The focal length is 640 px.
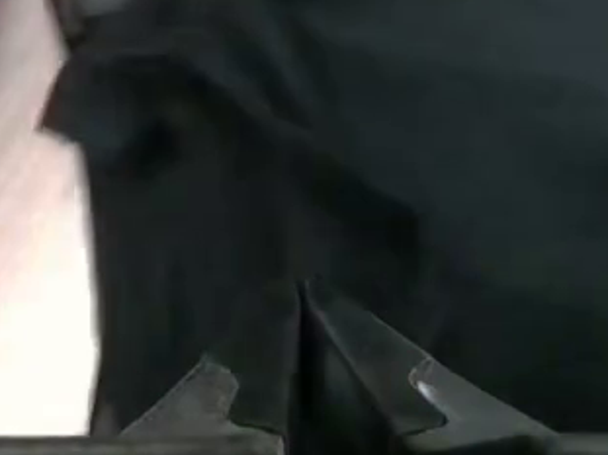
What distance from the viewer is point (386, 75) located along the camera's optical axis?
0.489 feet

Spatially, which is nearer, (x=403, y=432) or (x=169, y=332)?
(x=403, y=432)

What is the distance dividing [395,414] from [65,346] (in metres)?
0.129

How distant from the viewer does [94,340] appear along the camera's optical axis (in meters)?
0.166

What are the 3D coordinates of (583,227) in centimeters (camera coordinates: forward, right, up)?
(13.3, 5.5, 0.0)

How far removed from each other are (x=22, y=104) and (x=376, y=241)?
0.135m

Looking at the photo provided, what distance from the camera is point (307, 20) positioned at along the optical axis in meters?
0.157

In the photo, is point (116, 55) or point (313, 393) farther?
point (116, 55)

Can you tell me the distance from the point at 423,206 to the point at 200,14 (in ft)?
0.236

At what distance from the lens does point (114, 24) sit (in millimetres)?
163

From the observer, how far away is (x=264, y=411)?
0.063 metres

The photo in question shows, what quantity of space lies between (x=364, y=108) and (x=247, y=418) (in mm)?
99

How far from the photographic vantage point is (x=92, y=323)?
6.62 inches

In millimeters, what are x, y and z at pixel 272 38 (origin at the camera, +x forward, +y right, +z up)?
(151, -8, 46)

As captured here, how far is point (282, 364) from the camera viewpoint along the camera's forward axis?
2.93 inches

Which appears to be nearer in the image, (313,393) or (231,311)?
(313,393)

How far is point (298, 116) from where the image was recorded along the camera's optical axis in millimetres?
145
